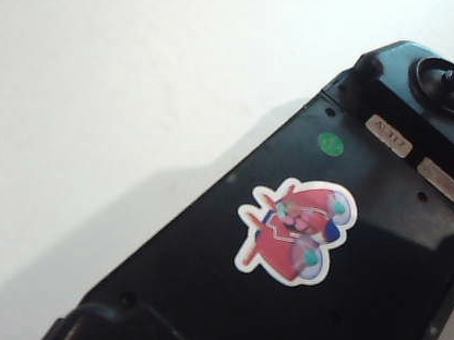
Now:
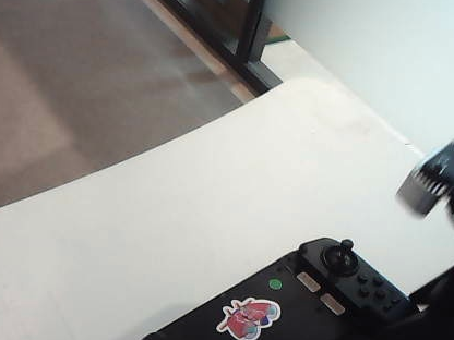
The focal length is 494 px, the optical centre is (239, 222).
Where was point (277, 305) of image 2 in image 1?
[347, 193]
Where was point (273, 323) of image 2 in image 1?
[348, 234]
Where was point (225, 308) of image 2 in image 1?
[244, 211]
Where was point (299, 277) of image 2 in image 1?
[370, 126]
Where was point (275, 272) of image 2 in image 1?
[325, 118]
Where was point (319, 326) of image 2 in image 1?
[431, 230]
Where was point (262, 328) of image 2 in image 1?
[330, 250]
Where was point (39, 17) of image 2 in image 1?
out of view
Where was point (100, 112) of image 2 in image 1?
out of view
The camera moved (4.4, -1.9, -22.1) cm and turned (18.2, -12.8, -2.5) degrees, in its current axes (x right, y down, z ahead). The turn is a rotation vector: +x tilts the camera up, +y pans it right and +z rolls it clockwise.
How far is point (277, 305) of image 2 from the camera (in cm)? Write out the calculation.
In image 1: (347, 193)
Lens distortion: small
With the camera's turn undone = (347, 193) rotated by (-18.2, 12.8, 2.5) degrees = (476, 366)
Shift in x = 476 − 277 = 199 px
Pixels from centre = 476 − 239 = 237 px
Depth = (focal length × move right − pixels from centre × move ahead) ÷ shift = (494 × 4.4 − 237 × (-22.1)) ÷ 199 = (2173.6 − (-5237.7)) ÷ 199 = 7411.3 ÷ 199 = 37.2 cm
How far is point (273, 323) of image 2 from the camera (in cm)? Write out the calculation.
In image 1: (348, 234)
Lens distortion: small
With the camera's turn undone = (348, 234) rotated by (-18.2, 12.8, 2.5) degrees = (480, 415)
Shift in x = 480 − 273 = 207 px
Pixels from centre = 480 − 239 = 241 px
Depth = (focal length × move right − pixels from centre × move ahead) ÷ shift = (494 × 4.4 − 241 × (-22.1)) ÷ 207 = (2173.6 − (-5326.1)) ÷ 207 = 7499.7 ÷ 207 = 36.2 cm
